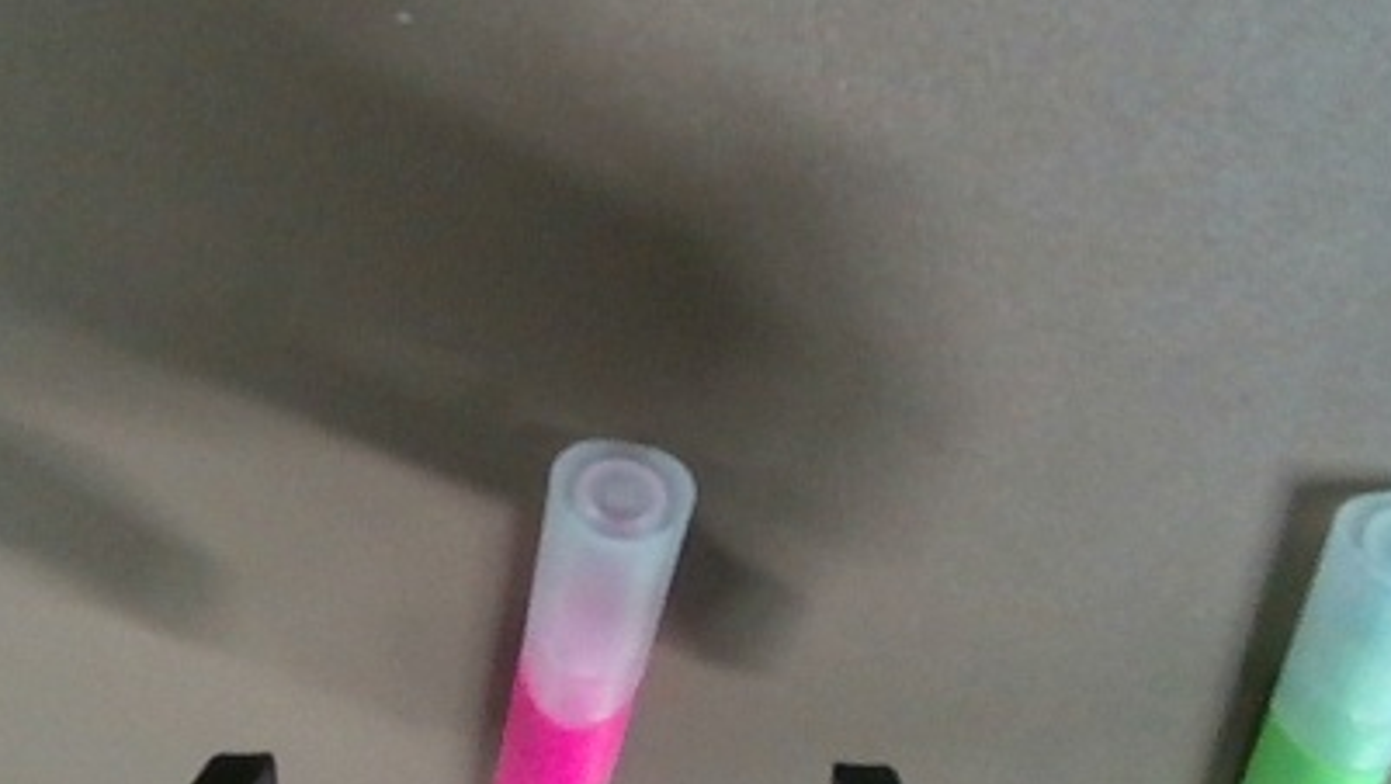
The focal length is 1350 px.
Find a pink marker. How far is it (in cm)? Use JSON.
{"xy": [619, 501], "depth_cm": 14.3}
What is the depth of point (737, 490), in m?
0.148
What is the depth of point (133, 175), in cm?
12.4
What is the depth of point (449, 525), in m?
0.155
